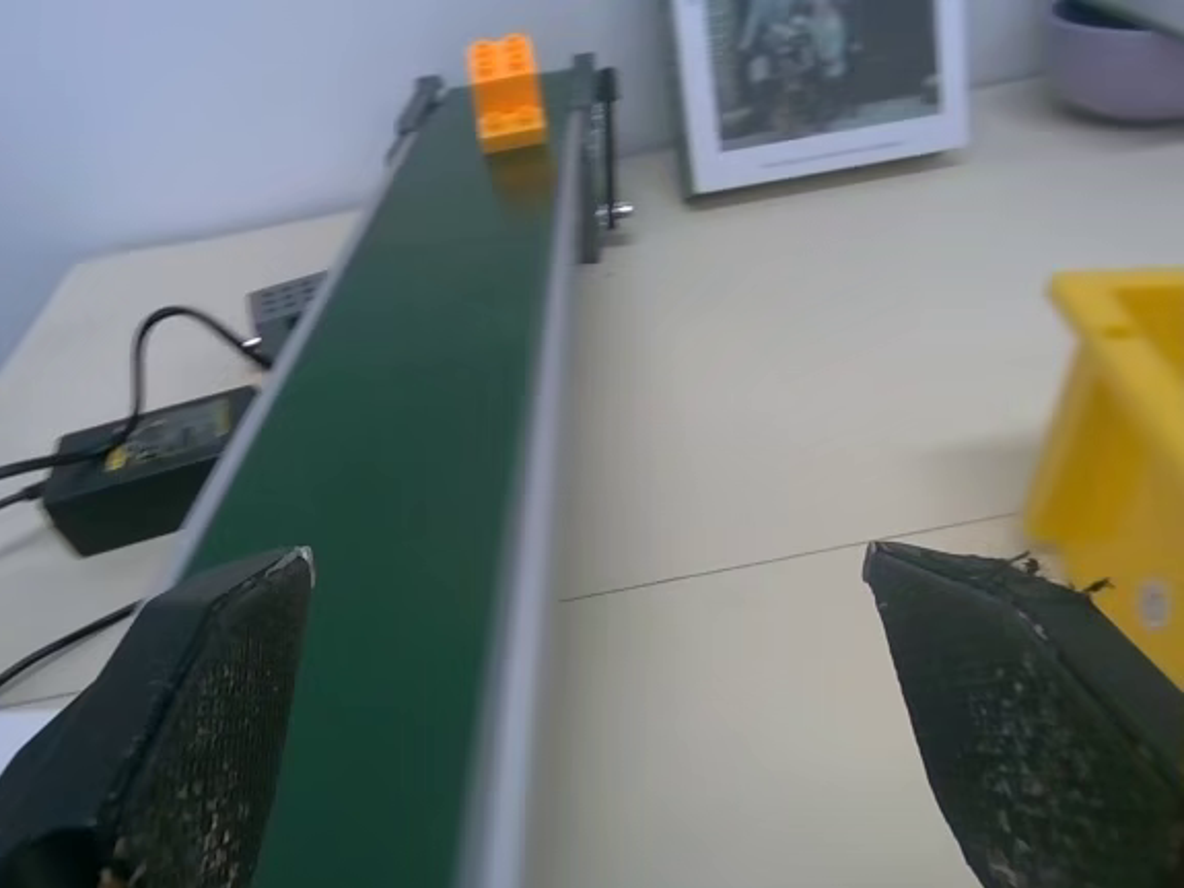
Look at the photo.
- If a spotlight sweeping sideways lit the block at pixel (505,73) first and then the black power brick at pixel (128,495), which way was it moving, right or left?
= left
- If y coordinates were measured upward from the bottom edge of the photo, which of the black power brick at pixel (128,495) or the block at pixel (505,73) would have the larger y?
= the block
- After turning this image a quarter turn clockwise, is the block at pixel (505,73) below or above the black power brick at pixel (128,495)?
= below
